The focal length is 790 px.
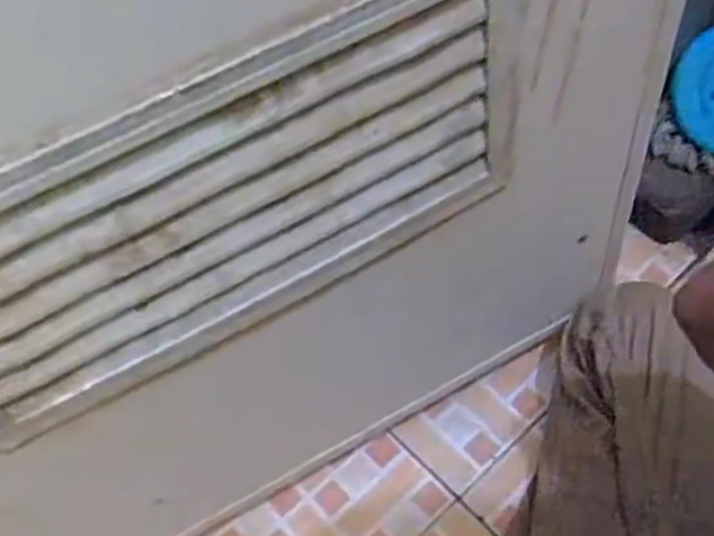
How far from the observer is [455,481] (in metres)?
0.749

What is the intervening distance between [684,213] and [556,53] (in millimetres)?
453

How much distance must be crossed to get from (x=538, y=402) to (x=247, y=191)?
46.7 cm

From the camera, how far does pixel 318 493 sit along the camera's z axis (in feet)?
2.473

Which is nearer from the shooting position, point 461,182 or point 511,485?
point 461,182

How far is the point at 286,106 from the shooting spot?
0.390m

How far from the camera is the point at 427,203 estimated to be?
1.671 ft

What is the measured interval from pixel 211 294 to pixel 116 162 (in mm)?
120

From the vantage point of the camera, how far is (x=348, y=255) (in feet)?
1.643

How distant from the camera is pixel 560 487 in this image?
68.0cm

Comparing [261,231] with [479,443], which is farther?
[479,443]

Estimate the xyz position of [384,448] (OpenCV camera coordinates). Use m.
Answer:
(0.027, 0.176, 0.768)

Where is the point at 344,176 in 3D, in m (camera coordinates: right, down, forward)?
(-0.007, -0.052, 0.452)

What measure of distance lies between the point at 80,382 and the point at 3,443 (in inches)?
2.53

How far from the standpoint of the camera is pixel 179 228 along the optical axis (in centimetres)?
41.5

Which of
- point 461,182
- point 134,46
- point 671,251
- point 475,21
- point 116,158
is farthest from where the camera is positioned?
point 671,251

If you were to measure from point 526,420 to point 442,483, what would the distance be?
0.342ft

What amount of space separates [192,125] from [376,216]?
15.6 cm

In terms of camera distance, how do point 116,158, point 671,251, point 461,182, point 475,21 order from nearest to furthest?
point 116,158, point 475,21, point 461,182, point 671,251

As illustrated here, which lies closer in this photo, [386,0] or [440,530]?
[386,0]

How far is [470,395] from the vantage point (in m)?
0.781

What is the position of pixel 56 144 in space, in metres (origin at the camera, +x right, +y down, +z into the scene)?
(-0.125, -0.051, 0.338)

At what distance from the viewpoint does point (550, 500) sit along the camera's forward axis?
67.5 cm
